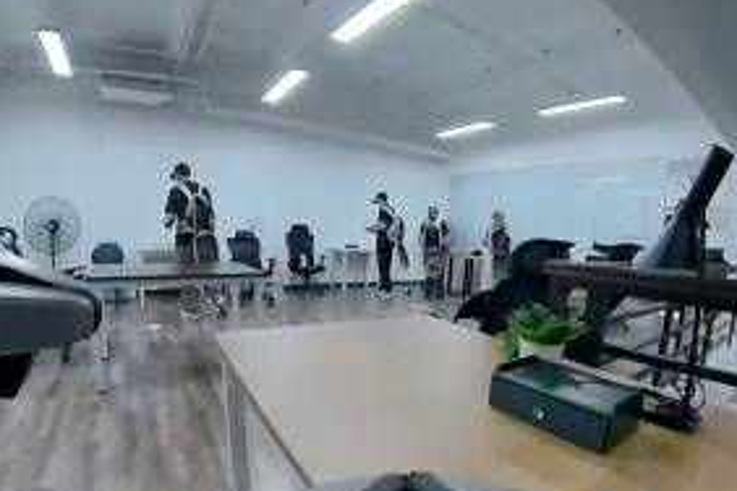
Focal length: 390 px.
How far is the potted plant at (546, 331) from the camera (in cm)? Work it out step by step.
Real span ≈ 16.2 cm
Edge pixels: (507, 329), (577, 334)
Span in pixels = √((577 - 507)² + (334 - 329)²) = 70 px
Depth = focal length · real span / span in pixels = 390 · 16.2 / 70 = 90.3 cm
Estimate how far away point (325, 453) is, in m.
0.554
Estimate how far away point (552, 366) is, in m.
0.778
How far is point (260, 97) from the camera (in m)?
5.628
